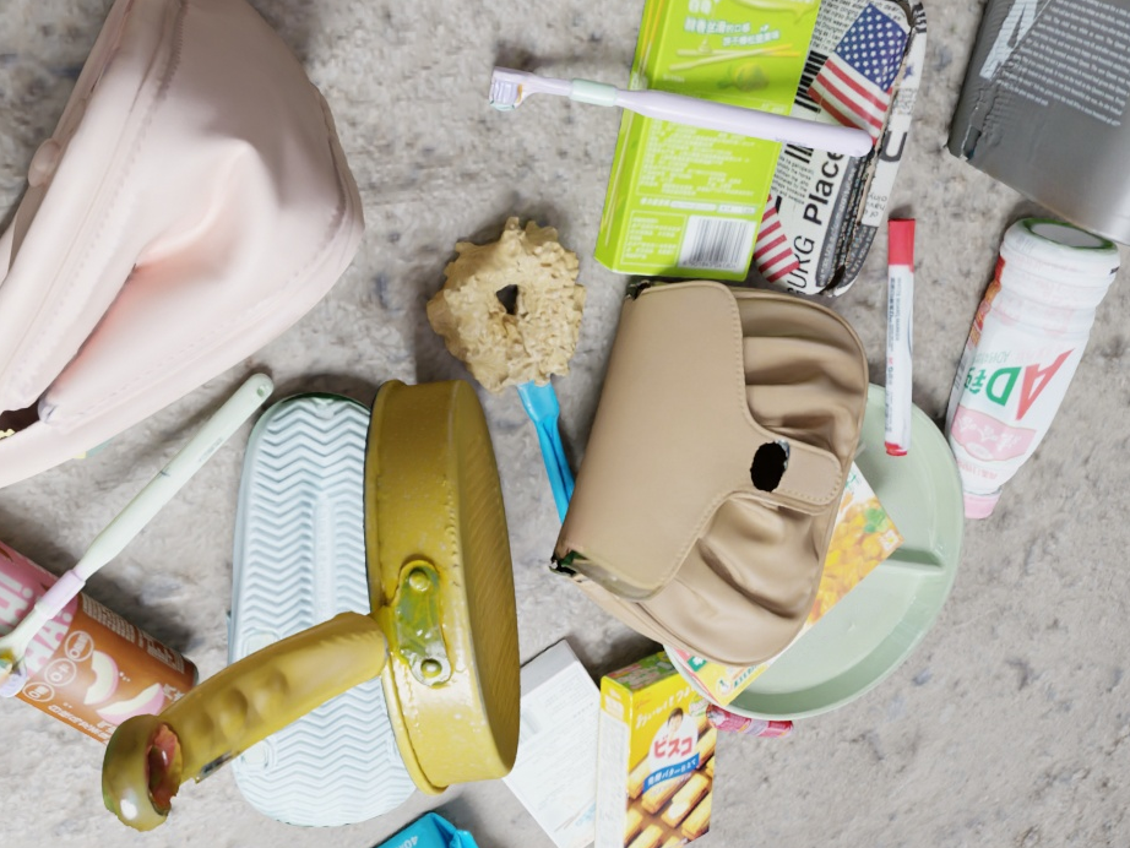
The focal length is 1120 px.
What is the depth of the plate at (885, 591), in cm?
72.2
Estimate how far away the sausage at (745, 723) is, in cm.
78.3
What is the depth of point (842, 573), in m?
0.67
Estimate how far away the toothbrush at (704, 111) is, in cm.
54.3
